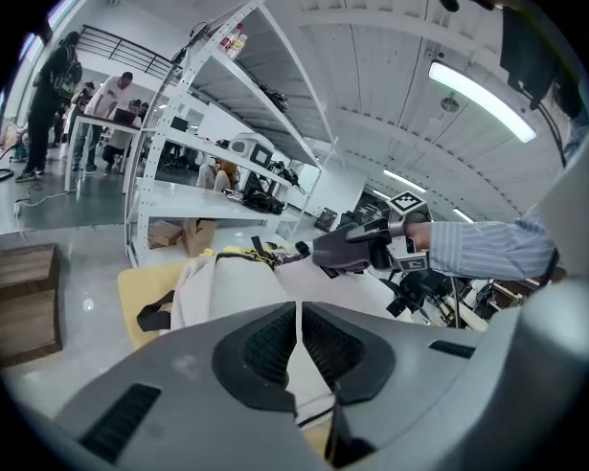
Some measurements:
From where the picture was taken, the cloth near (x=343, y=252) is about 34 cm away.
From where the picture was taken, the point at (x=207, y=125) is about 387 cm away.
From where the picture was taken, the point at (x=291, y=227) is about 242 cm away.
